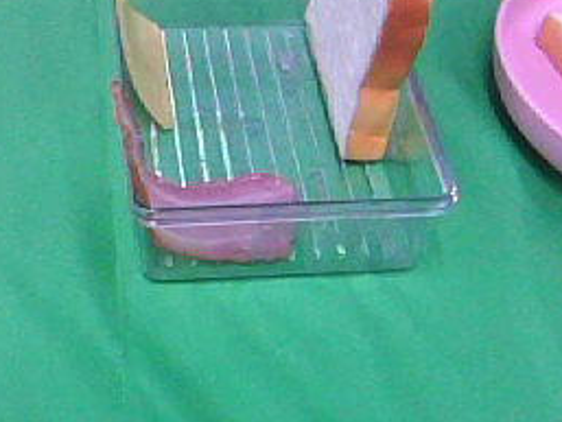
What is the distance between the camera and the spot at (x=180, y=224)? I need it in centimetres. Answer in JSON.
Answer: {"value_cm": 42.4}
What's the extra depth of the spot at (x=508, y=60) beyond the spot at (x=495, y=383)? I need it in centimetres. Answer in JSON.
Answer: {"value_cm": 10.0}
For this image, determine the depth of the spot at (x=534, y=272). I need it in centimetres. Answer in JSON.
Answer: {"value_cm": 48.2}
What's the distance to the spot at (x=514, y=285) from the camera position? I need it in centimetres. Answer in JSON.
Answer: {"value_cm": 47.6}
Camera distance of the spot at (x=14, y=322)? I need it in centimetres. Answer in JSON.
Answer: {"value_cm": 43.1}
What depth would a depth sensor at the camera report for the spot at (x=191, y=237)? I need it in centimetres. Answer in JSON.
Answer: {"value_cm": 43.5}
